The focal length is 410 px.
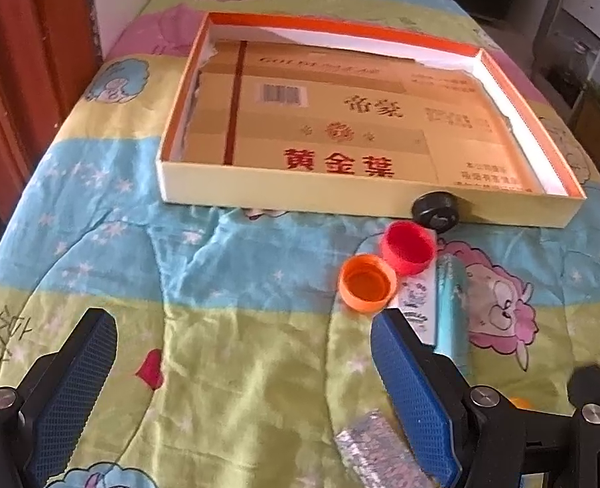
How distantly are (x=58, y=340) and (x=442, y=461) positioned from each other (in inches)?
7.02

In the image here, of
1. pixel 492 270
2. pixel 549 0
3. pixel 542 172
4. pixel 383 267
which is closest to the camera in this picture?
pixel 383 267

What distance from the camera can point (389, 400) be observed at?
0.604ft

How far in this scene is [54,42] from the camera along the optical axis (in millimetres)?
249

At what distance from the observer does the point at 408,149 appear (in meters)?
0.296

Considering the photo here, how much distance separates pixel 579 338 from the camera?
217 mm

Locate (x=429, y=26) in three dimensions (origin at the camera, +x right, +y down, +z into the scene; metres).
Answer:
(0.186, -0.288, 0.484)

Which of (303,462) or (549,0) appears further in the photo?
(549,0)

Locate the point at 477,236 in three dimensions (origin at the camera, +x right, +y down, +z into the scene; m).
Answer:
(0.118, -0.003, 0.254)

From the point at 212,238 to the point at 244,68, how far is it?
0.589 ft

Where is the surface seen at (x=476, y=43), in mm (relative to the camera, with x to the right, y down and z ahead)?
(253, -265, 479)

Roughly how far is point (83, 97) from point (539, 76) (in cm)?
183.5

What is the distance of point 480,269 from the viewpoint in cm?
23.9

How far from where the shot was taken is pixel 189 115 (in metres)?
0.282

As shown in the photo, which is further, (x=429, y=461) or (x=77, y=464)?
(x=77, y=464)

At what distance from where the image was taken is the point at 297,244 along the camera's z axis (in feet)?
0.756

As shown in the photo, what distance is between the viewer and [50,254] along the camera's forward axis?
0.202 metres

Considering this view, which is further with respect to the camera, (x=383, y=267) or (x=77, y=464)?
(x=383, y=267)

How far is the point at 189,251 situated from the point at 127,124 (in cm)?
12.8

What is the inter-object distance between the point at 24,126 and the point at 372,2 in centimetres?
48.7

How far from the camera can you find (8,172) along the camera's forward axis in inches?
12.78

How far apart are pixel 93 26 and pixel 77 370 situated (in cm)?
34.6

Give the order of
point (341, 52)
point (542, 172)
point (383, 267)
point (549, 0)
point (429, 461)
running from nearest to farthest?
point (429, 461)
point (383, 267)
point (542, 172)
point (341, 52)
point (549, 0)
